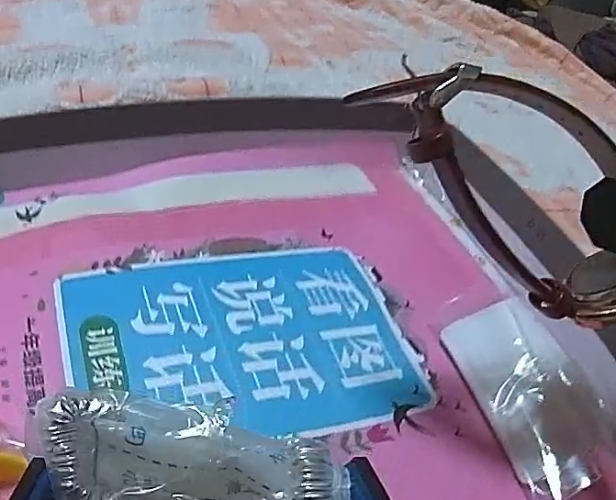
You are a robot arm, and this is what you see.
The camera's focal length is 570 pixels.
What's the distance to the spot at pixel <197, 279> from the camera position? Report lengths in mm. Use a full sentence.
The spot at pixel <197, 279> sits 210 mm from the camera.
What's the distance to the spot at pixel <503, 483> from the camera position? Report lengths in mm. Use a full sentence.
The spot at pixel <503, 483> sits 173 mm from the camera.
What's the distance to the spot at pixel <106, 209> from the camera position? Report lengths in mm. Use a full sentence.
The spot at pixel <106, 209> sits 238 mm from the camera.
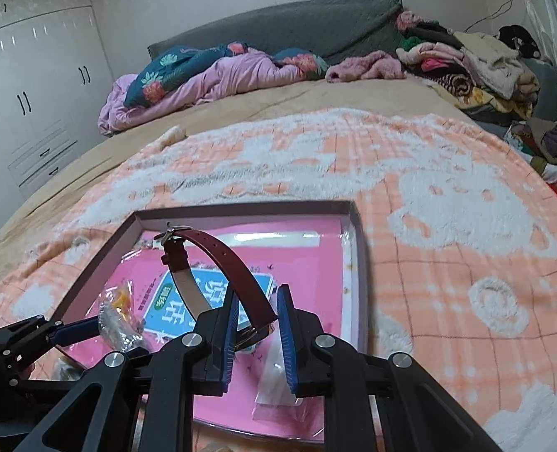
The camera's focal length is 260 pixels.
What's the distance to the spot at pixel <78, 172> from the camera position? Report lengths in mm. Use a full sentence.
The spot at pixel <78, 172> sits 845 mm from the camera.
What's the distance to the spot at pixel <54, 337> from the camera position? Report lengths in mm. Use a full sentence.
The spot at pixel <54, 337> sits 129 mm from the camera.
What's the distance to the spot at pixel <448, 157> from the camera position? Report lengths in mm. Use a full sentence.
The spot at pixel <448, 157> sits 378 mm from the camera.
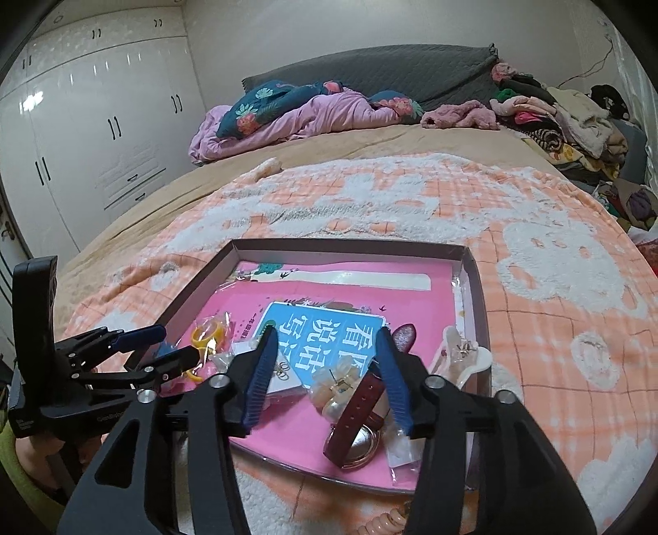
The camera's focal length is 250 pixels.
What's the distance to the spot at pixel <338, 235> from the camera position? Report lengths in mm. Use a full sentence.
The spot at pixel <338, 235> sits 359 mm from the camera.
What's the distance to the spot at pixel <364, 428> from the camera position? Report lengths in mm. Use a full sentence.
The spot at pixel <364, 428> sits 144 mm from the camera.
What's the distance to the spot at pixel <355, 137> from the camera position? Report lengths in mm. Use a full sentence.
The spot at pixel <355, 137> sits 1036 mm from the camera.
